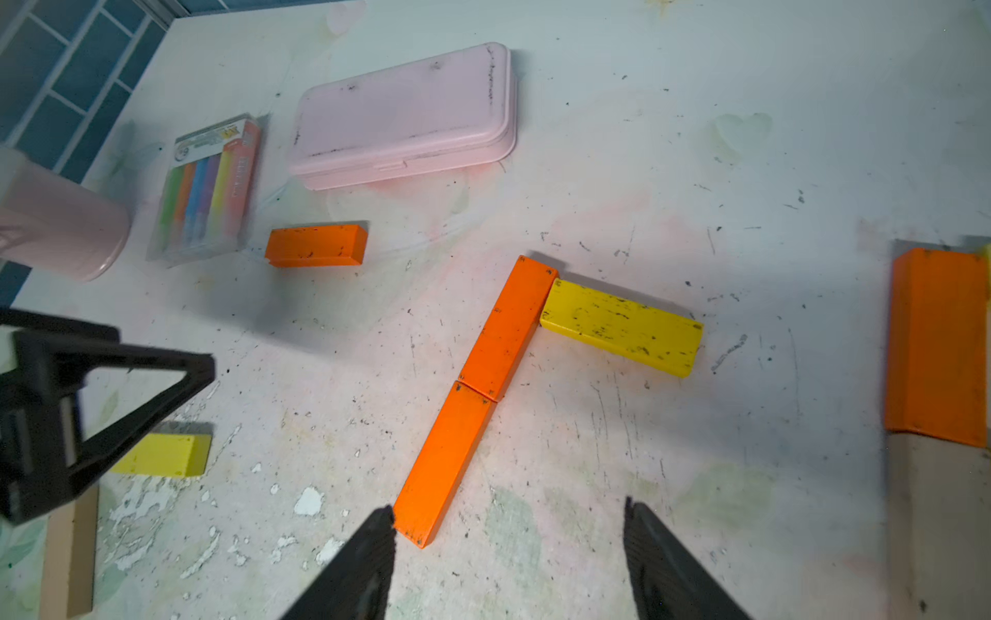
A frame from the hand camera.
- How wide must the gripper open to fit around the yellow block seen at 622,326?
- 1.3 inches
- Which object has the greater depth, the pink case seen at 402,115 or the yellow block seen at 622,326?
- the pink case
